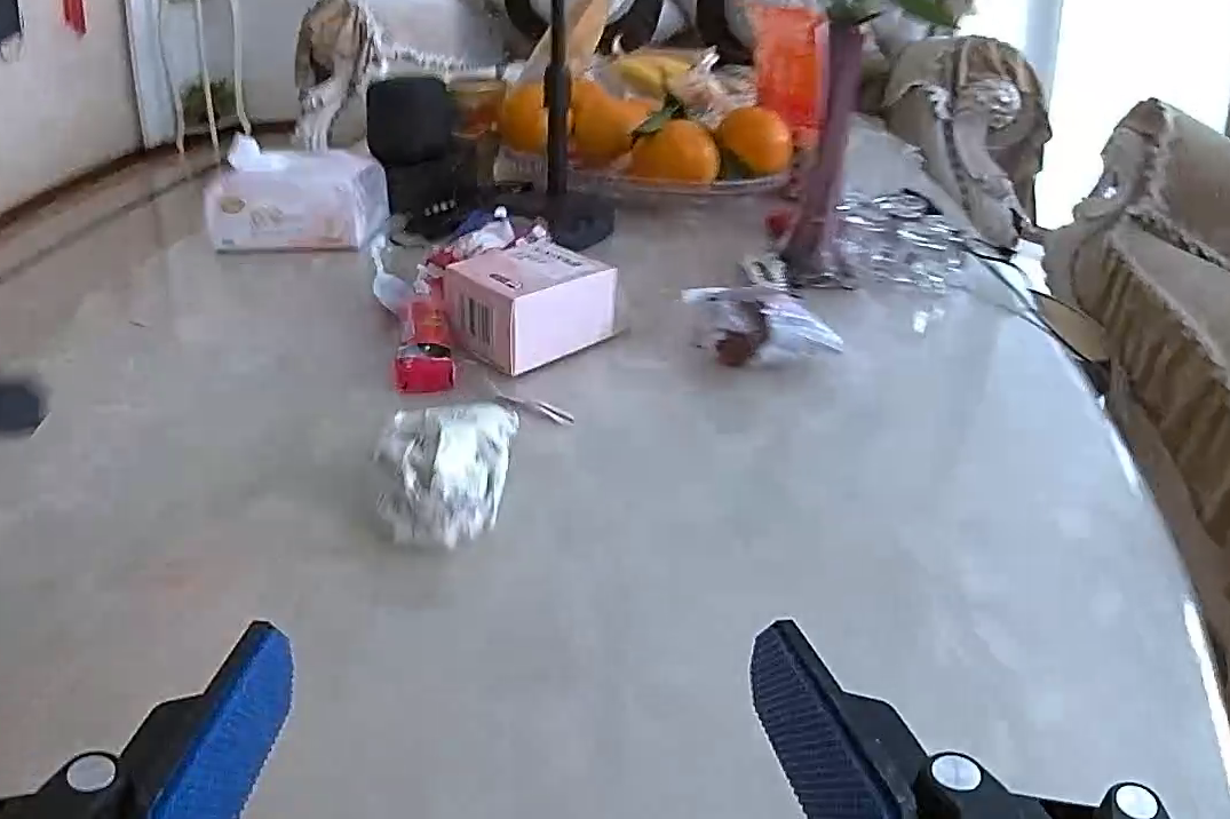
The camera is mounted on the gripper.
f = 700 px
### the move from the red wrapper seen at x=426, y=349 to the pink box seen at x=532, y=303 in camera left/right, up/down, forward/back? (Unit: millimeters)
55 mm right, then 22 mm up, then 9 mm back

### Can you tell me if the pink box seen at x=532, y=303 is narrow enough for a gripper that opens to 50 mm?
no

